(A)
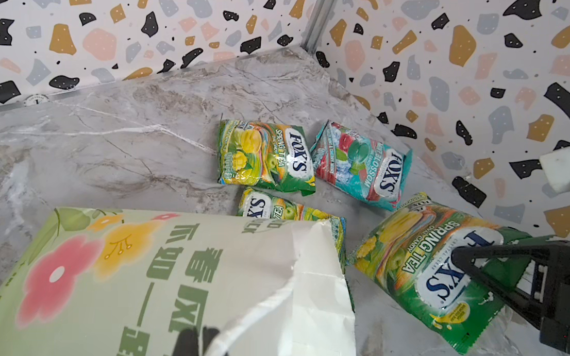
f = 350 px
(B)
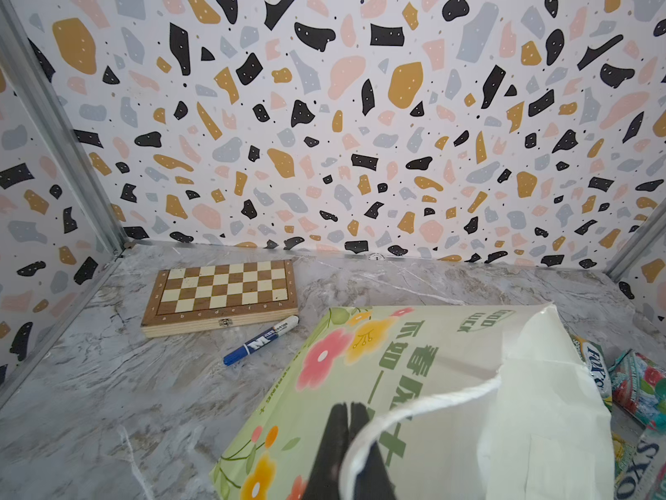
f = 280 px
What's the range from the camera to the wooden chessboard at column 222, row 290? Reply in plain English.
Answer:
I'd say 50.2 cm.
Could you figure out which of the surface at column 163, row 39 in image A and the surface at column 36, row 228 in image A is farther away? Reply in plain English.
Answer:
The surface at column 163, row 39 in image A.
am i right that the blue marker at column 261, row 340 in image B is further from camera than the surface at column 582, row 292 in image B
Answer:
no
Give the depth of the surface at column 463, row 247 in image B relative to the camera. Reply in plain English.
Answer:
I'd estimate 65.7 cm.
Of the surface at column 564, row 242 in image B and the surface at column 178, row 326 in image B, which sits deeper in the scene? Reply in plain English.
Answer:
It would be the surface at column 564, row 242 in image B.
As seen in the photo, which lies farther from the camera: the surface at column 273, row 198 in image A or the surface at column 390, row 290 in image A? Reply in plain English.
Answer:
The surface at column 273, row 198 in image A is the farther one.
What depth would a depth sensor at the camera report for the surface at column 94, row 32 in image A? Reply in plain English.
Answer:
Depth: 49.4 cm.
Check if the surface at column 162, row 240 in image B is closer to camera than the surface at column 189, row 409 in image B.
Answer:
no
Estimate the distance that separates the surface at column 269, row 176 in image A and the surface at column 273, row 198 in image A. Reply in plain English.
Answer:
4.0 cm or so.
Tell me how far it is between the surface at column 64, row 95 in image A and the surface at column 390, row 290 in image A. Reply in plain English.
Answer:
I'd say 54.1 cm.
